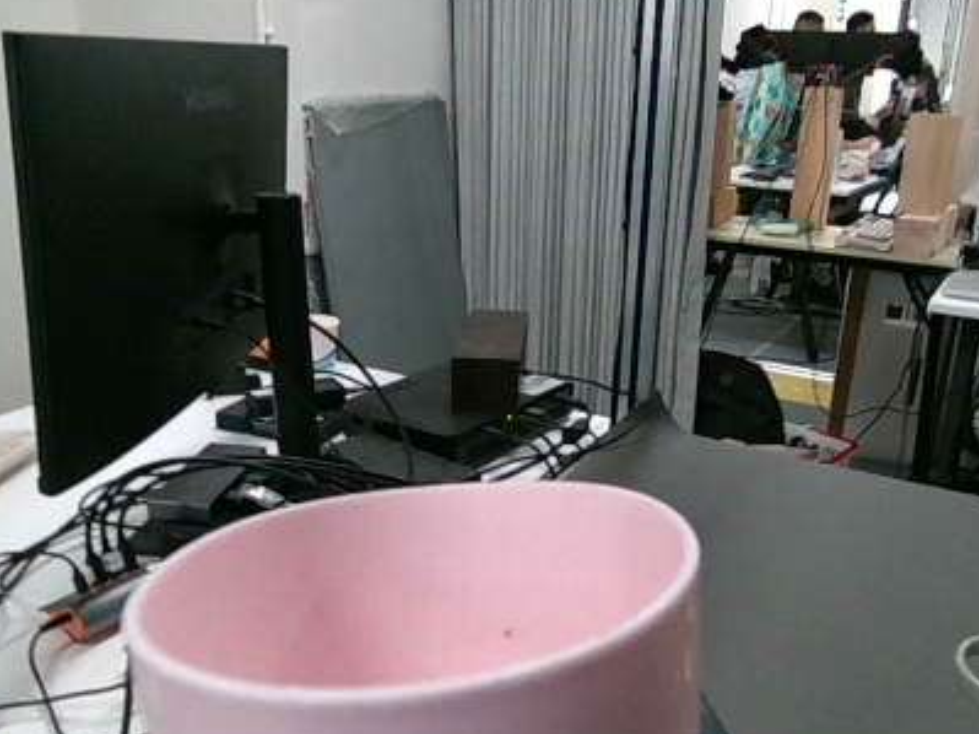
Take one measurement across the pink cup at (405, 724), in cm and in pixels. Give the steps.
Real size ≈ 5.8 cm
Edges: (148, 724), (698, 724)
Apparent size = 698 - 148 = 550 px
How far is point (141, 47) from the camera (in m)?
0.734
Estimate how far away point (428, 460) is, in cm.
104.0
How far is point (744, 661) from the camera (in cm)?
75.6
